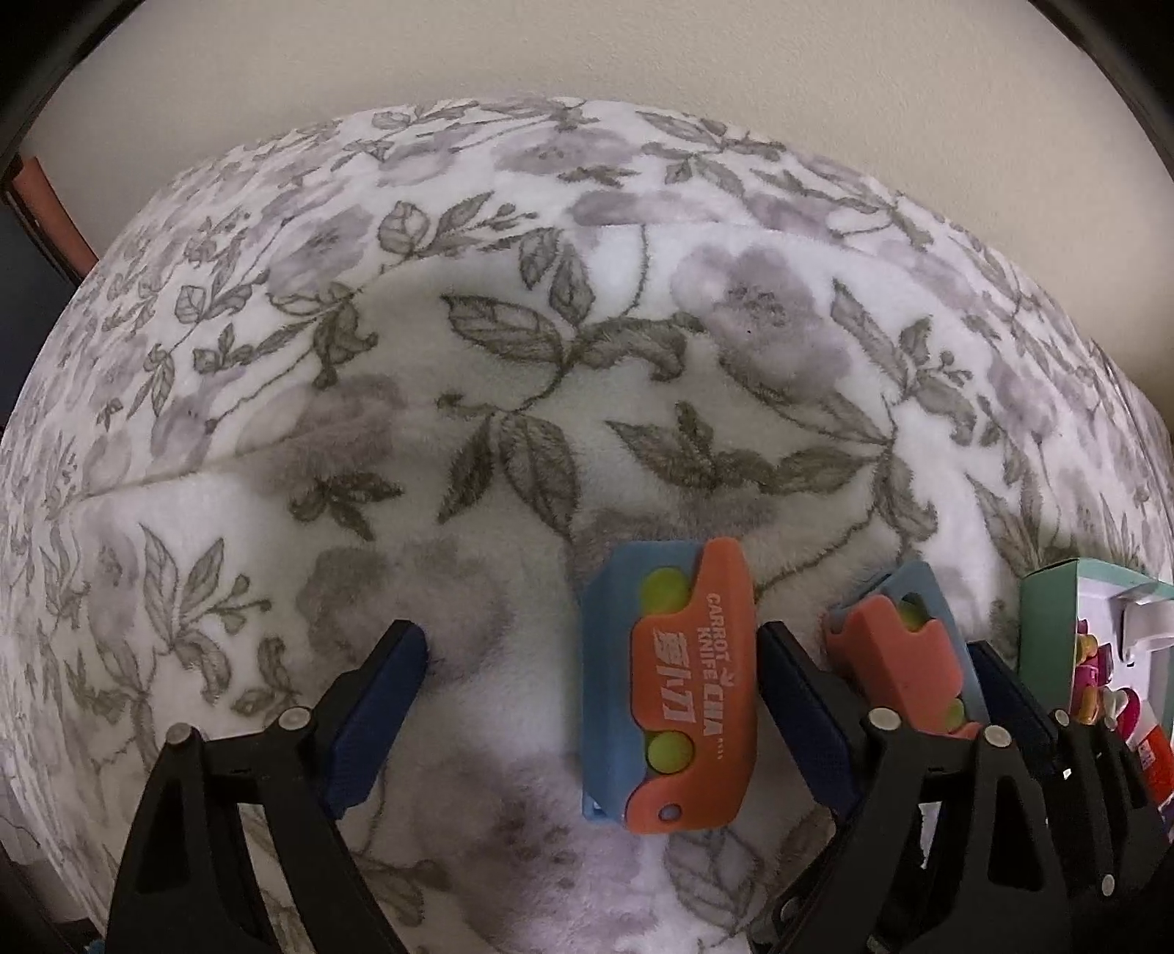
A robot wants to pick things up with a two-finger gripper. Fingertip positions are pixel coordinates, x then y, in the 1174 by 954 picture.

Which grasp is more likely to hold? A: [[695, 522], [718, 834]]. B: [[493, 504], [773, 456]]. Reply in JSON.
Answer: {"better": "A", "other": "misses"}

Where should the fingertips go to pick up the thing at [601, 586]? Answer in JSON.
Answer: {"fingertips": [[537, 685], [778, 679]]}

